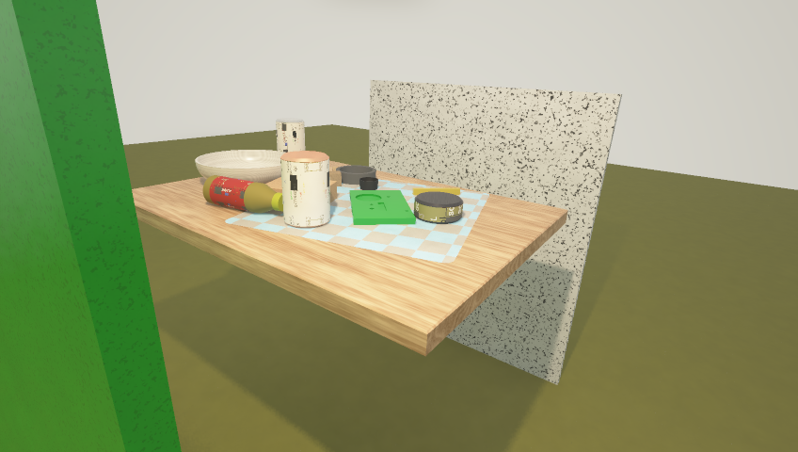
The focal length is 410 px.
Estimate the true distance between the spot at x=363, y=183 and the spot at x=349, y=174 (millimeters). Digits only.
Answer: 57
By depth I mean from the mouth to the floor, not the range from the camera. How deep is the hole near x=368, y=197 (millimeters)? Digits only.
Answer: 4
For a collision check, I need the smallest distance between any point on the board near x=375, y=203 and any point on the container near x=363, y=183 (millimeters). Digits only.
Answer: 35
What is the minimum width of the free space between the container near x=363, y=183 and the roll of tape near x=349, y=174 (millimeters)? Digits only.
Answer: 14
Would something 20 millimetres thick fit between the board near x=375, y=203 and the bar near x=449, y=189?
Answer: yes
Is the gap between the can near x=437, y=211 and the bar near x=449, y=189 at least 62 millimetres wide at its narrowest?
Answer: yes
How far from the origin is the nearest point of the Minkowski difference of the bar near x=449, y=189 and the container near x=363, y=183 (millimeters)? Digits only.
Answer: 77
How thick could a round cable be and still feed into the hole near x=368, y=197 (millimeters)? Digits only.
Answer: 50
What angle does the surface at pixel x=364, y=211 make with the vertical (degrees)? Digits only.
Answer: 90
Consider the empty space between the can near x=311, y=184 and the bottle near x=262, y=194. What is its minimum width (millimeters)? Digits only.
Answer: 7
